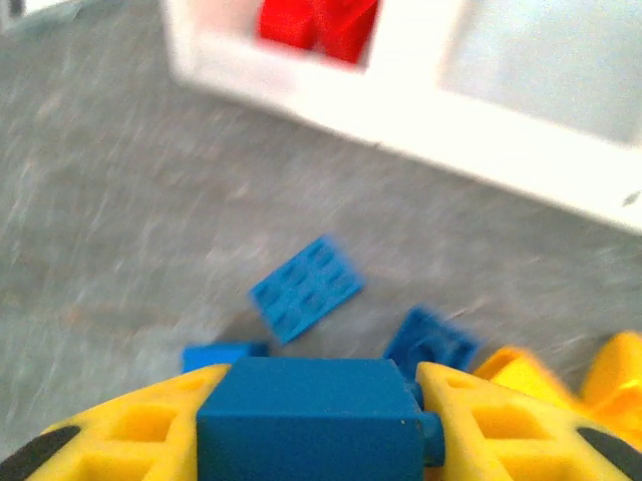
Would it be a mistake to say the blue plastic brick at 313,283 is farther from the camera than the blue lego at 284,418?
no

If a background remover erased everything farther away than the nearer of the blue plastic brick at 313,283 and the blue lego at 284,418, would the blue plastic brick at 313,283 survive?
no

